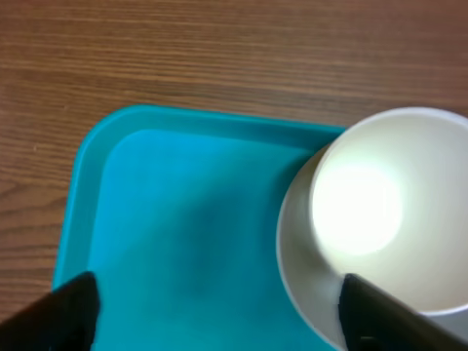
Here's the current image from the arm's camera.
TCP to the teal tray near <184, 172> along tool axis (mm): 130
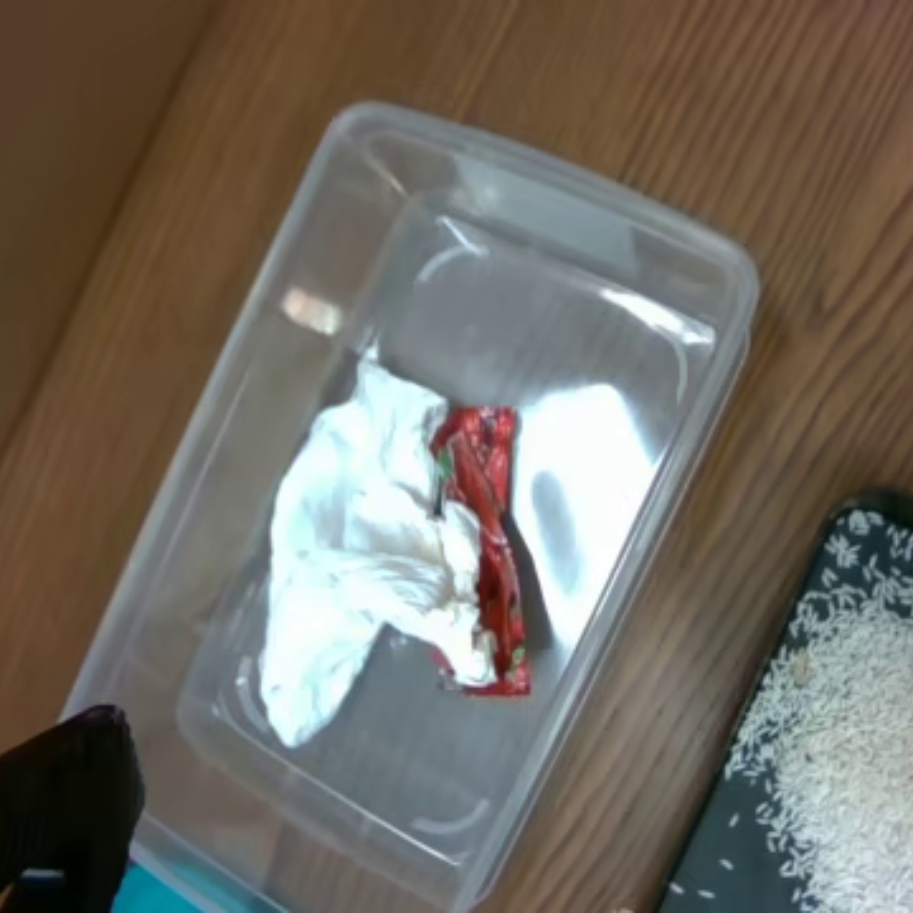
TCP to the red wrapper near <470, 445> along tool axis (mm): 290
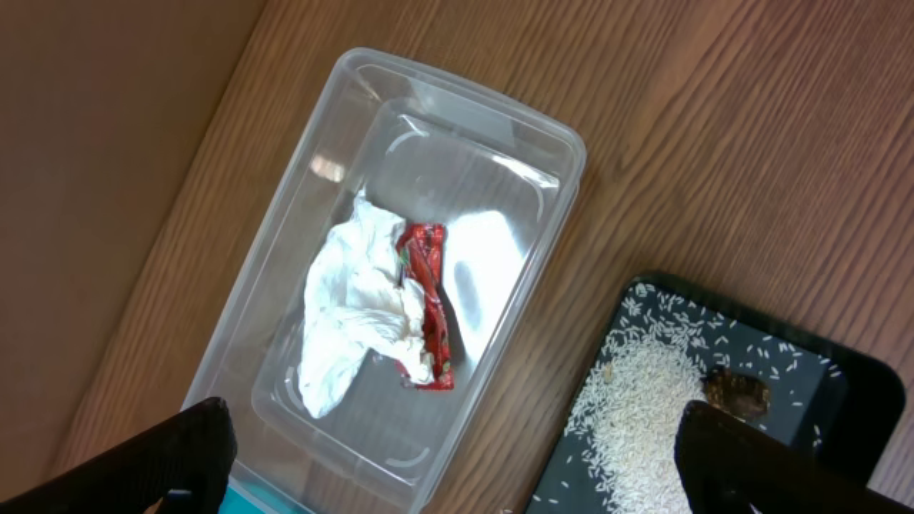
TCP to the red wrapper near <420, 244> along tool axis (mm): 285
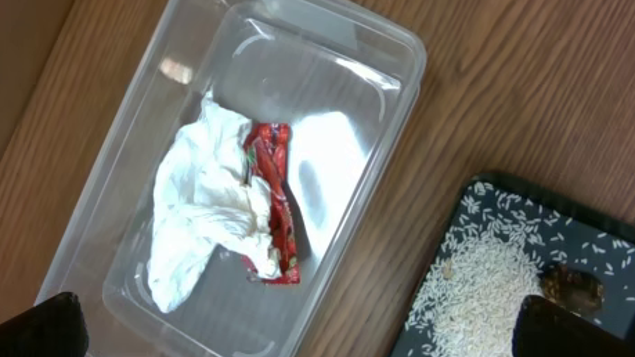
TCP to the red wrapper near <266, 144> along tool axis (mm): 285
